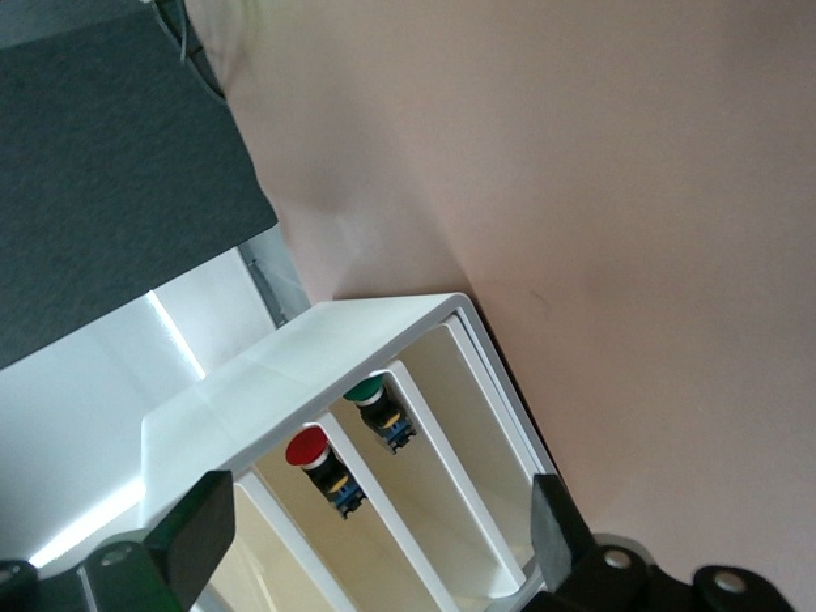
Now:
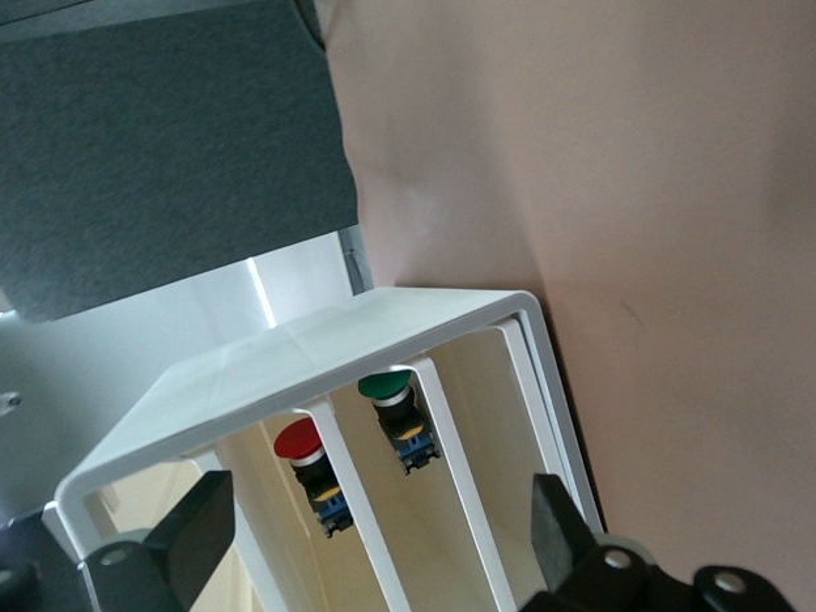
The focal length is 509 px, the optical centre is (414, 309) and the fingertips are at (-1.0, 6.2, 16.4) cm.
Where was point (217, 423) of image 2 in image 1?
[253, 448]
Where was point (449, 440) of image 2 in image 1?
[427, 420]
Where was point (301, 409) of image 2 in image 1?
[311, 423]
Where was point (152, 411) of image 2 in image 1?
[171, 455]
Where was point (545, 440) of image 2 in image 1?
[499, 408]
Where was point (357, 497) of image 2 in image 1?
[369, 482]
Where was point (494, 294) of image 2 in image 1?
[436, 298]
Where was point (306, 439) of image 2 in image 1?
[313, 445]
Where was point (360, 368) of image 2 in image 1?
[352, 378]
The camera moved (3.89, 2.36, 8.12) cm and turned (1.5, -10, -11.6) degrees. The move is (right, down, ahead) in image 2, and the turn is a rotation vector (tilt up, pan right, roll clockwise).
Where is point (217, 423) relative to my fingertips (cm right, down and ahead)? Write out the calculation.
Match in image 1: (253, 448)
Lens distortion: small
With the camera's turn undone = (253, 448) rotated by (-1.5, 10, 11.6) degrees = (321, 431)
Disparity in x = 321 - 217 = 104 px
Pixels from centre = 321 - 414 = -93 px
Depth = (focal length × move right - pixels from centre × move ahead) / disparity = (509 × 3.89 - (-93) × 8.12) / 104 = (1980.01 - (-755.16)) / 104 = 2735.17 / 104 = 26.3 cm
Right of the camera = (x - centre x) × depth / focal length = (217 - 414) × 26.3 / 509 = -10.2 cm
Down from the camera = (y - centre y) × depth / focal length = (423 - 309) × 26.3 / 509 = 5.9 cm
Offset = (right, down, depth) - fingertips = (-10.2, 5.9, 26.3) - (-1.0, 6.2, 16.4) = (-9.2, -0.3, 9.9) cm
Is that point where the fingertips would close? no
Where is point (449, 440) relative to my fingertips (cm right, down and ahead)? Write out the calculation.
Match in image 1: (427, 420)
Lens distortion: small
With the camera's turn undone = (427, 420) rotated by (-1.5, 10, 11.6) degrees = (492, 445)
Disparity in x = 492 - 449 = 43 px
Pixels from centre = 492 - 414 = 78 px
Depth = (focal length × move right - pixels from centre × move ahead) / disparity = (509 × 3.89 - 78 × 8.12) / 43 = (1980.01 - 633.36) / 43 = 1346.65 / 43 = 31.3 cm
Right of the camera = (x - centre x) × depth / focal length = (449 - 414) × 31.3 / 509 = 2.2 cm
Down from the camera = (y - centre y) × depth / focal length = (440 - 309) × 31.3 / 509 = 8.1 cm
Offset = (right, down, depth) - fingertips = (2.2, 8.1, 31.3) - (-1.0, 6.2, 16.4) = (3.2, 1.9, 14.9) cm
Is that point where the fingertips would close? no
